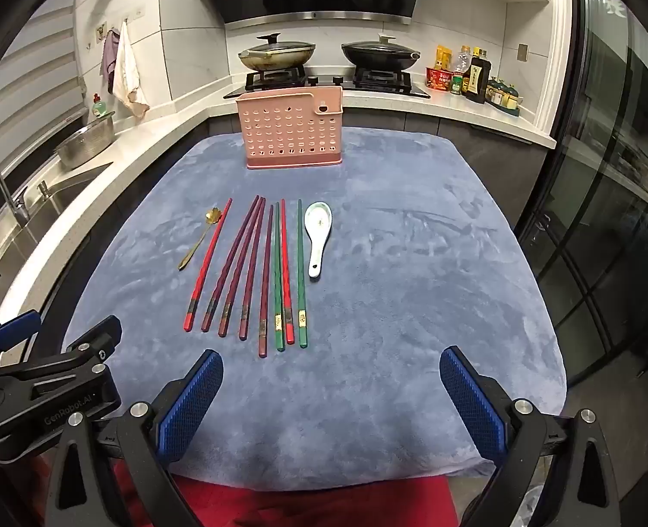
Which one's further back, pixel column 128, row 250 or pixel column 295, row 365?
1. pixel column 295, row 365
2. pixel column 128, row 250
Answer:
2.
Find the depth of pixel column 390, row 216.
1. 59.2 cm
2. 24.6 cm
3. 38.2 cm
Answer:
3.
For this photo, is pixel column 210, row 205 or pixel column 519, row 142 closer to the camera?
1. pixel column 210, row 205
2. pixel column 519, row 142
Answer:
1.
